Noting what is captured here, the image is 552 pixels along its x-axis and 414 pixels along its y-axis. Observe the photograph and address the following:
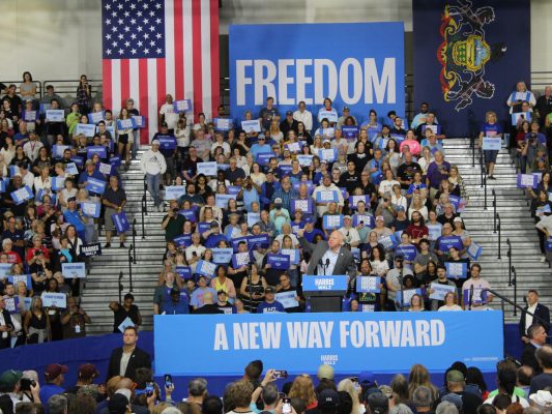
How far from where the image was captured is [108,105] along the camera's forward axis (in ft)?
106

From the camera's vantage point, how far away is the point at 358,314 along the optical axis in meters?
19.8

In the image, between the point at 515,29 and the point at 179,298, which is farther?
the point at 515,29

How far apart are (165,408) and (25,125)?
769 inches

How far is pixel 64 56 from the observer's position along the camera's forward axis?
34266mm

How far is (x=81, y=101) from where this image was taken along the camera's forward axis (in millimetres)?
31811

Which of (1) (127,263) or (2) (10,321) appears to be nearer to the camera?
(2) (10,321)

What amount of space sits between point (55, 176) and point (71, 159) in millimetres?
618

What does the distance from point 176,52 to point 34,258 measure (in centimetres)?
946

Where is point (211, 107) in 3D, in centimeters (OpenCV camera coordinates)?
(-164, -255, 3238)

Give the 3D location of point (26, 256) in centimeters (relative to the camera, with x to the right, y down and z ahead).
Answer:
(-495, 98, 2520)

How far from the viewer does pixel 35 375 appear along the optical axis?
1429cm

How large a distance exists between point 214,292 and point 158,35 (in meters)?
10.9

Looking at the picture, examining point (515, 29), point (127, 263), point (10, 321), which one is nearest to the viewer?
point (10, 321)

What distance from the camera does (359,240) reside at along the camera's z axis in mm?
25480

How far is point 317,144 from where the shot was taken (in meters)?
29.2

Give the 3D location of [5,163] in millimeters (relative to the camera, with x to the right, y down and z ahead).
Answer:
(-6154, -1002, 28940)

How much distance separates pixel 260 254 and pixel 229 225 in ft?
3.96

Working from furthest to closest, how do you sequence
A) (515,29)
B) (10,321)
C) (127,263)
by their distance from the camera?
(515,29) → (127,263) → (10,321)

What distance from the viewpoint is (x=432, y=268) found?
23992 mm

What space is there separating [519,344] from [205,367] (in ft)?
19.1

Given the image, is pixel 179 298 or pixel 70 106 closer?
pixel 179 298

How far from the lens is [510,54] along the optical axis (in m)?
32.5
